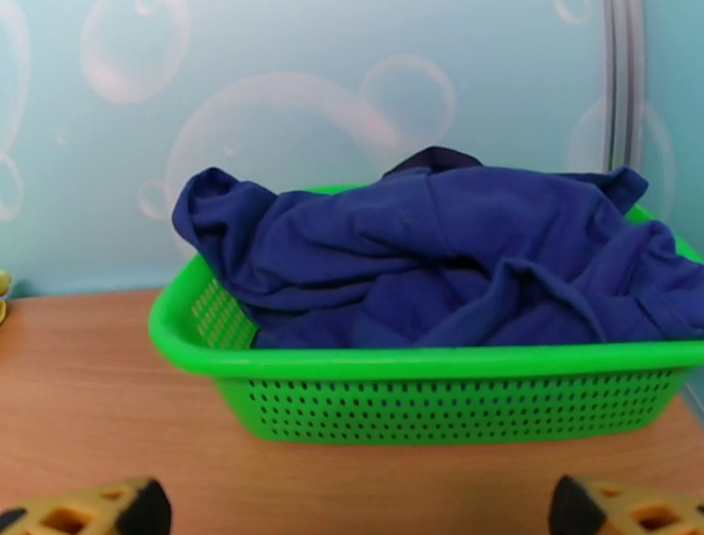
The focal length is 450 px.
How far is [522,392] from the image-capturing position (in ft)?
0.678

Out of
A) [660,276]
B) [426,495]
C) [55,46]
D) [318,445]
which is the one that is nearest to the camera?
[660,276]

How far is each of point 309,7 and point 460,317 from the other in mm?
359

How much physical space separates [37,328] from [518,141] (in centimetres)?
59.5

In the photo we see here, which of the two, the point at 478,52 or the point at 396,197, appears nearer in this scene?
the point at 396,197

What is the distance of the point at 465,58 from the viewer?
0.412 m

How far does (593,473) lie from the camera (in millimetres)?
215

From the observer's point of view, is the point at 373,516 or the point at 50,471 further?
the point at 50,471

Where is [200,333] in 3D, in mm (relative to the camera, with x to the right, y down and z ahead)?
(-98, 42, 272)

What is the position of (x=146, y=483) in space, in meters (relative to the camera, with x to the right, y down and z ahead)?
(-0.046, 0.047, 0.081)

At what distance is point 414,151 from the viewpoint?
0.457 meters

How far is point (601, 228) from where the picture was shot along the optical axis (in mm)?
267

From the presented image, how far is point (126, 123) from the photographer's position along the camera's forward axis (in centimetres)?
44.8

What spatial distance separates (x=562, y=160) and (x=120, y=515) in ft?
1.658

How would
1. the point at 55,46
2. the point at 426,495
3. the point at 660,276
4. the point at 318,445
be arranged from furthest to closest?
the point at 55,46 > the point at 318,445 > the point at 426,495 > the point at 660,276

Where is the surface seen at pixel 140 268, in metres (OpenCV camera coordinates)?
(-0.270, -0.001, 0.522)

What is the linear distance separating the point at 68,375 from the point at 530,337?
15.29 inches

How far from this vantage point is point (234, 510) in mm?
222

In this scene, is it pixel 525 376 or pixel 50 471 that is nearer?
pixel 525 376

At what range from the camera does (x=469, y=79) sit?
42.1 cm

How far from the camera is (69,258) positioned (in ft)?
1.706

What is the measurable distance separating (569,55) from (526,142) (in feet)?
0.386

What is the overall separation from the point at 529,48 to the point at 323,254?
323mm
